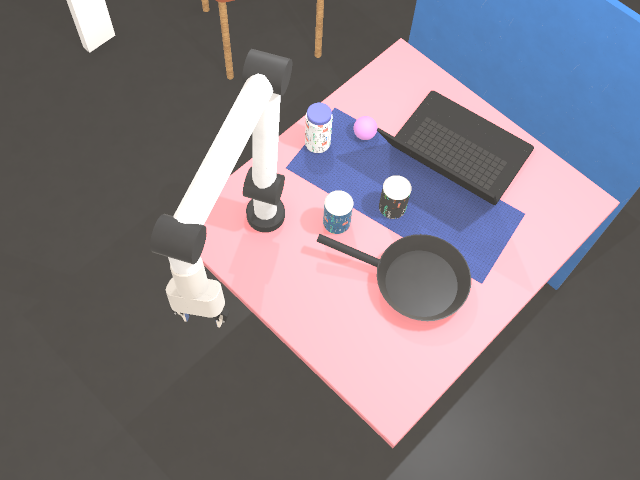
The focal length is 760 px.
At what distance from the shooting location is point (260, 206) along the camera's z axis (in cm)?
192.5

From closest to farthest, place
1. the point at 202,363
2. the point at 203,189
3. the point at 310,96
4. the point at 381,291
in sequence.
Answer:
the point at 203,189
the point at 381,291
the point at 202,363
the point at 310,96

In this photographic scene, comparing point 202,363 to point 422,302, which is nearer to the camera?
point 422,302

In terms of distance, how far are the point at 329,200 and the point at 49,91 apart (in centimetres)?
165.6

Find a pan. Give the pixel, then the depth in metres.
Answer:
[417, 275], 1.962 metres

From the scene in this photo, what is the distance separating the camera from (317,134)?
2037mm

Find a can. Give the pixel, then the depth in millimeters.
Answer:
(337, 212), 1918 millimeters

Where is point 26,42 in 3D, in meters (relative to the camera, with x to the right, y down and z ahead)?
(-1.222, -0.822, 3.163)

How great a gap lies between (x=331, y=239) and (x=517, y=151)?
61.7 centimetres

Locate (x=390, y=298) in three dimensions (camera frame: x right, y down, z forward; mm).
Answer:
(179, 149, 1930)

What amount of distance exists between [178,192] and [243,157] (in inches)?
11.30

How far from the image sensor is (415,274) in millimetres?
1963

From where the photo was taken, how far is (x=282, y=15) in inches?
129.01

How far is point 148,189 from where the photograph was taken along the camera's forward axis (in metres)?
2.867

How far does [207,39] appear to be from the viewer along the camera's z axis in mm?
3203

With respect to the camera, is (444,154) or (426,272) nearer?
(426,272)

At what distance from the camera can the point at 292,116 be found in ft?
9.975

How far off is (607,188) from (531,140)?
26.1cm

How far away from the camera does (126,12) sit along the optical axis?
3254 millimetres
